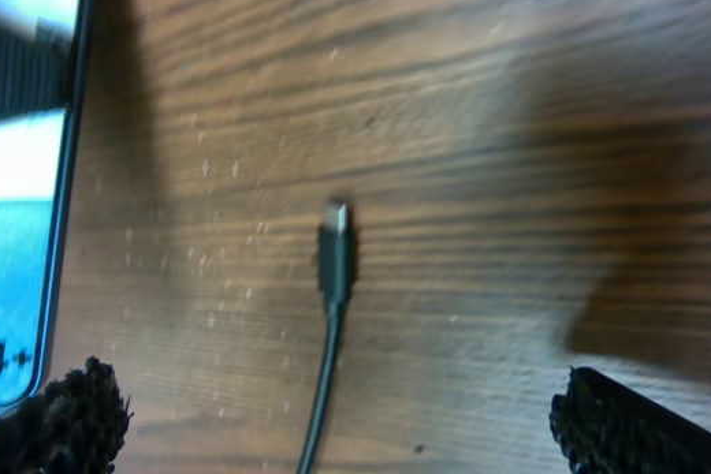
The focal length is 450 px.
(1) Determine if the end effector, advanced 150 millimeters along its pointing direction, would still be short of the phone.
(A) Yes
(B) No
Solution: B
(2) Relative to where the hand is now, is the phone left or right?
(A) left
(B) right
Solution: A
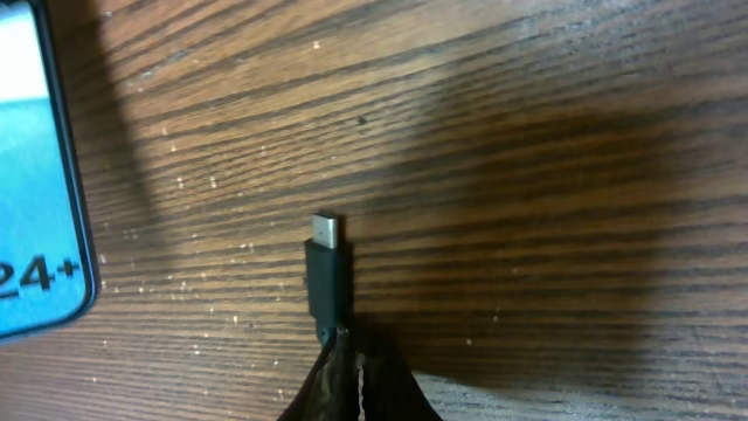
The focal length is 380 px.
(3) Relative to where the hand is now, is the phone left or right?
(A) left
(B) right
Solution: A
